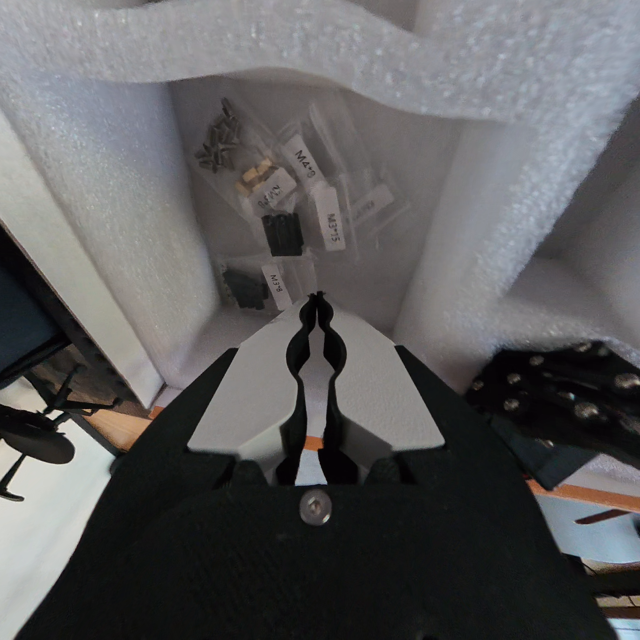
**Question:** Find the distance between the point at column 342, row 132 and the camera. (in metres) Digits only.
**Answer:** 0.110

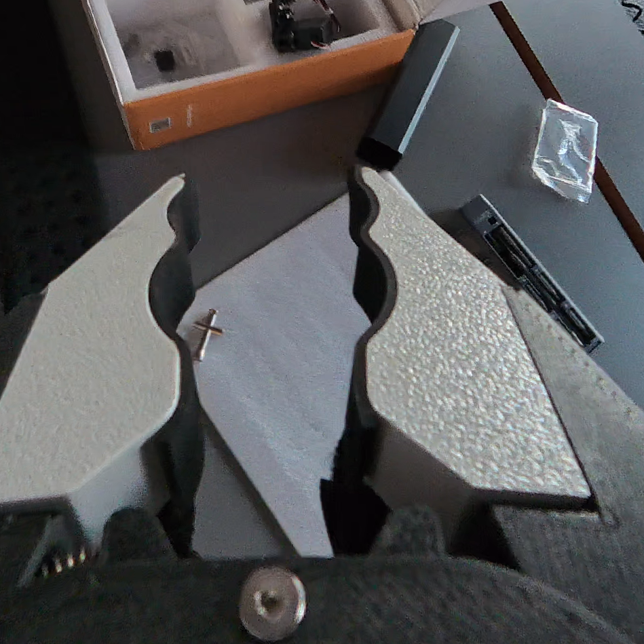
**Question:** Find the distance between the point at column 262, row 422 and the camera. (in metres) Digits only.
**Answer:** 0.478

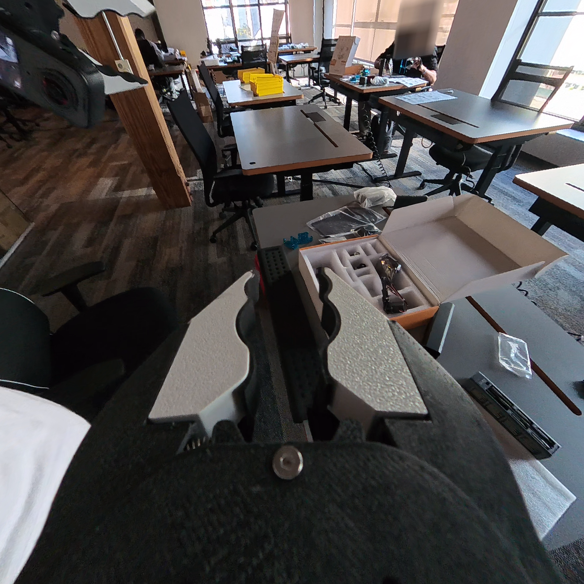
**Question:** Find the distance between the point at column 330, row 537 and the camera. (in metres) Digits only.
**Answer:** 0.041

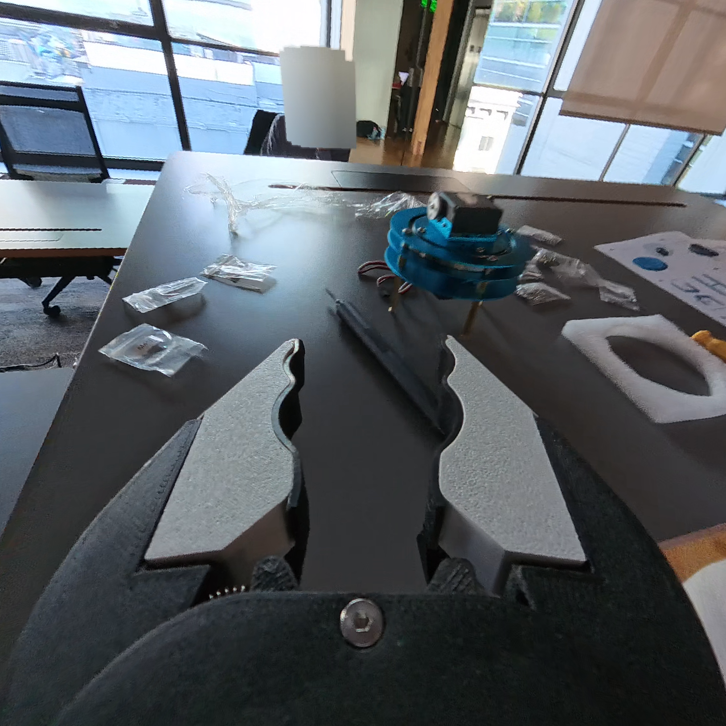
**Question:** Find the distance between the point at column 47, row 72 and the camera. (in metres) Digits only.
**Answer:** 2.643

